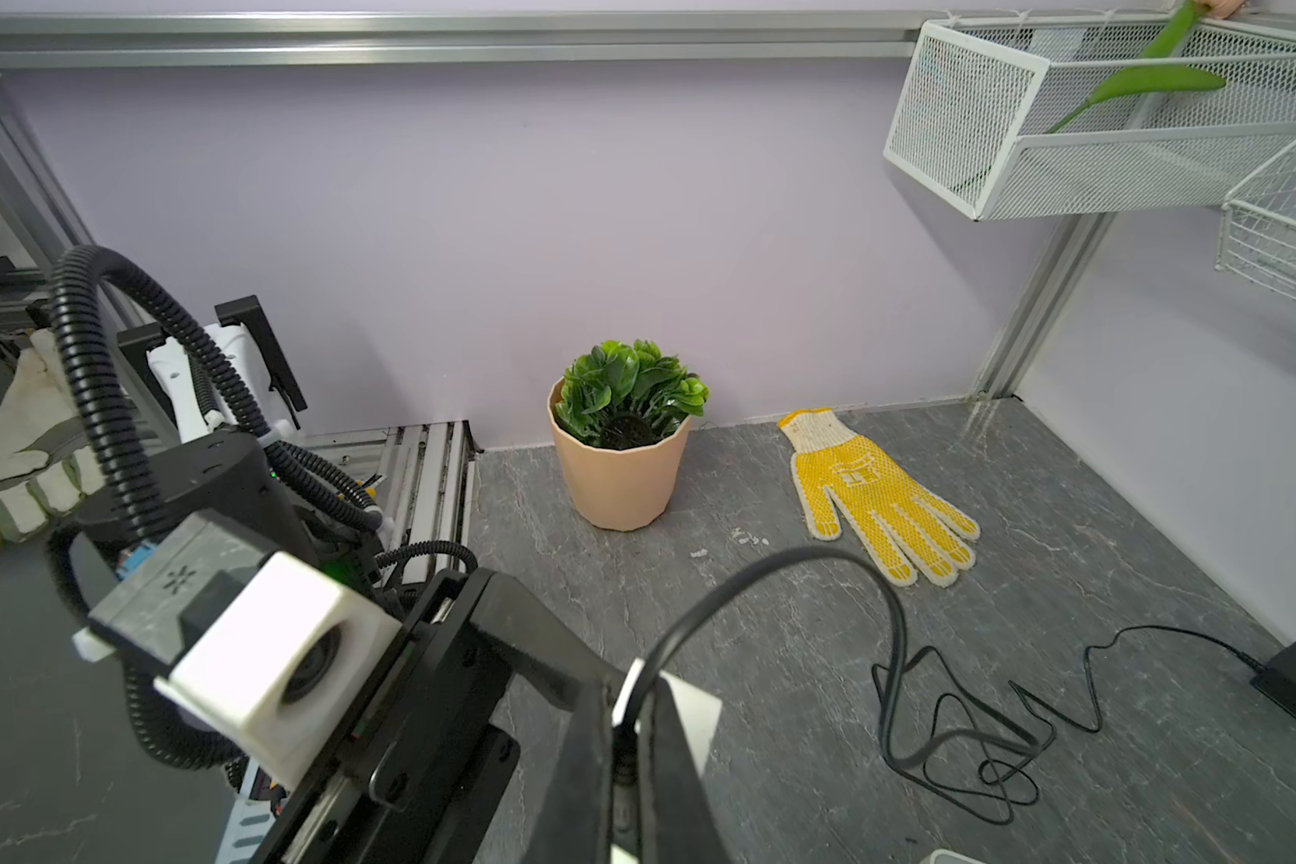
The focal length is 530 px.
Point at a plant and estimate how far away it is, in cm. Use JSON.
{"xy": [630, 394], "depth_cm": 47.1}
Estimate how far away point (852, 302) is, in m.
0.626
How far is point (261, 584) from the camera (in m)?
0.117
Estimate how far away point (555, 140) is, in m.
0.478
